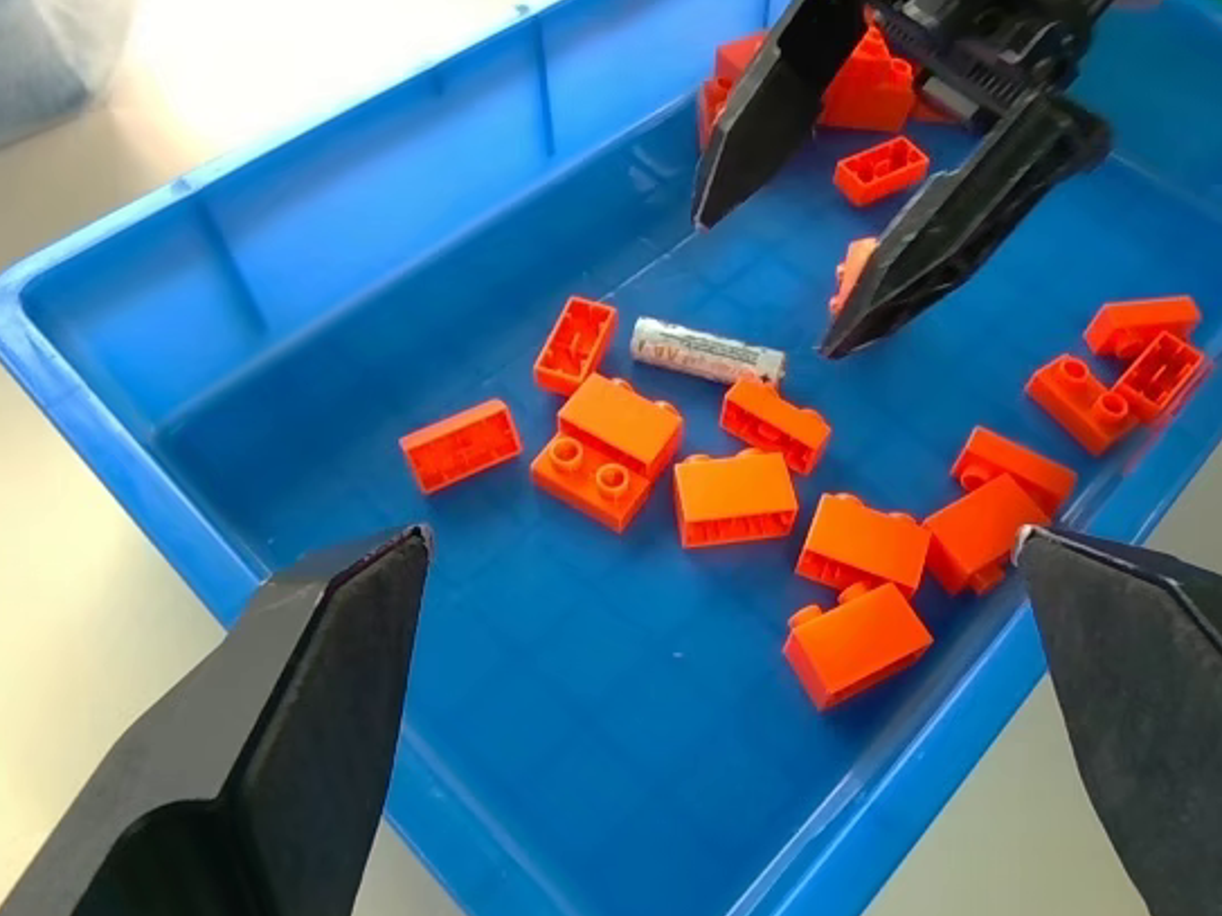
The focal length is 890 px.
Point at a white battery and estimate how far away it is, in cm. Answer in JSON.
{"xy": [667, 345], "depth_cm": 25.1}
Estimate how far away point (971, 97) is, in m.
0.208
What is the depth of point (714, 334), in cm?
26.6
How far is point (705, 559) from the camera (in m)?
0.228
